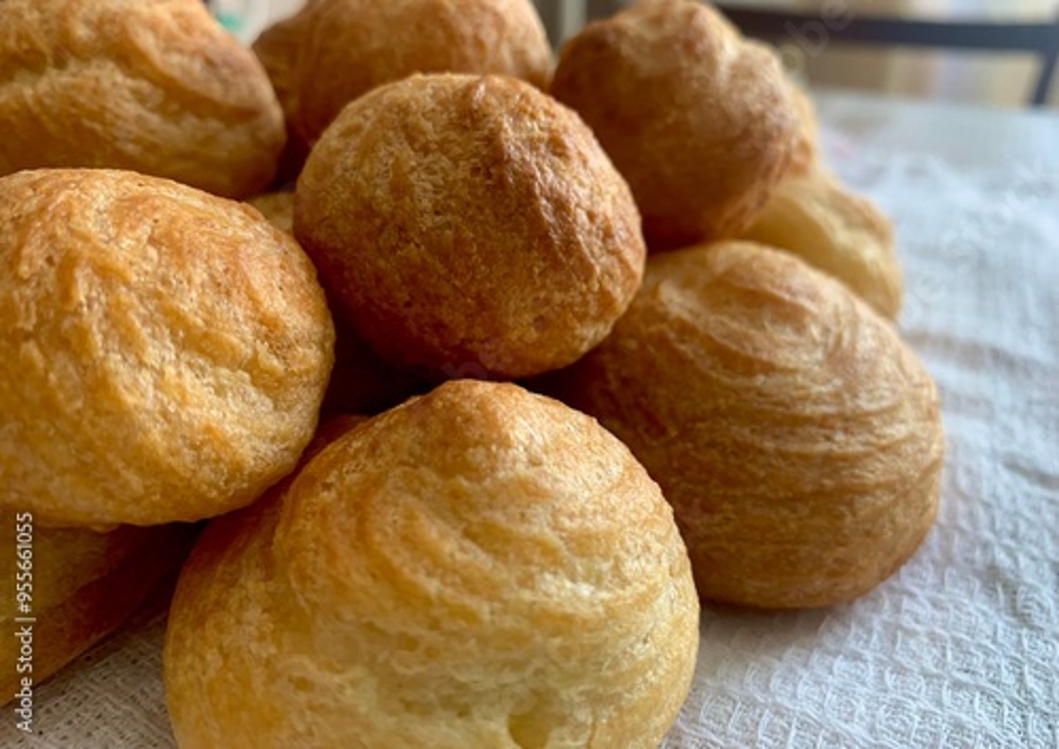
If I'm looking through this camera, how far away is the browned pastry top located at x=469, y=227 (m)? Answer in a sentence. The browned pastry top located at x=469, y=227 appears at a camera distance of 0.226 m.
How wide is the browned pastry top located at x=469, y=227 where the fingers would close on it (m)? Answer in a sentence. The true width of the browned pastry top located at x=469, y=227 is 0.051 m.
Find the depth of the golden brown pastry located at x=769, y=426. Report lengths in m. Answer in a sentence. The estimated depth of the golden brown pastry located at x=769, y=426 from the camera is 0.248 m.
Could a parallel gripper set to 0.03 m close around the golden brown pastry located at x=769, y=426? No.
